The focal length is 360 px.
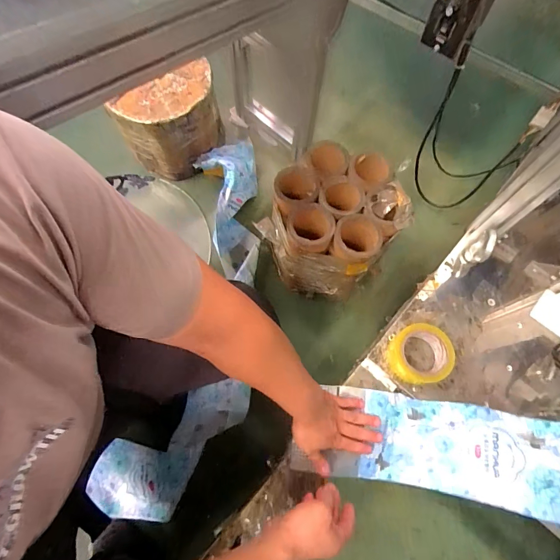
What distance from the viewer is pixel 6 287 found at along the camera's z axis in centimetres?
21.2

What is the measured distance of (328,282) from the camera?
2.733ft

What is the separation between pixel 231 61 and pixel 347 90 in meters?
0.455

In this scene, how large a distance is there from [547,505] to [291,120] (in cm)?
102.8

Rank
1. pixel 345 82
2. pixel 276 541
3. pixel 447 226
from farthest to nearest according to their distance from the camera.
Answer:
1. pixel 345 82
2. pixel 447 226
3. pixel 276 541

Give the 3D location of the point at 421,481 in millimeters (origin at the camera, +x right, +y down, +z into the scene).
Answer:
(256, 365, 645)

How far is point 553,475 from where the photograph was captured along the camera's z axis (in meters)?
0.552

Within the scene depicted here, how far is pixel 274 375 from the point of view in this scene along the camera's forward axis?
0.477m

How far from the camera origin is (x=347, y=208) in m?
0.734

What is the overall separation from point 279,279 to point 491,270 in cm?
49.5

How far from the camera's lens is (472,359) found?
711 mm

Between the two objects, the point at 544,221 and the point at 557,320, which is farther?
the point at 544,221

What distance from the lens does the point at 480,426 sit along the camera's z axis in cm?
62.1

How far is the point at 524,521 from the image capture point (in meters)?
0.826

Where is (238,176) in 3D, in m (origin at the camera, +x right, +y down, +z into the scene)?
(-0.111, -0.274, 0.942)

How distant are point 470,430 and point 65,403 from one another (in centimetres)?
63.5

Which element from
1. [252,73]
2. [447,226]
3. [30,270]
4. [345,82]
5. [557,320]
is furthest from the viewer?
[345,82]

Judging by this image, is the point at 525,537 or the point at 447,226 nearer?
the point at 525,537

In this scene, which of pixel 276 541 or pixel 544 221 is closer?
pixel 276 541

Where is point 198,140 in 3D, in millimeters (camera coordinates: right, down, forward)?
(-224, -384, 984)

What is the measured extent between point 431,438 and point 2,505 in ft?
2.093

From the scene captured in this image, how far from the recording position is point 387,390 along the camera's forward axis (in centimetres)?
68.7

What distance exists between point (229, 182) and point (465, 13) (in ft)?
1.972
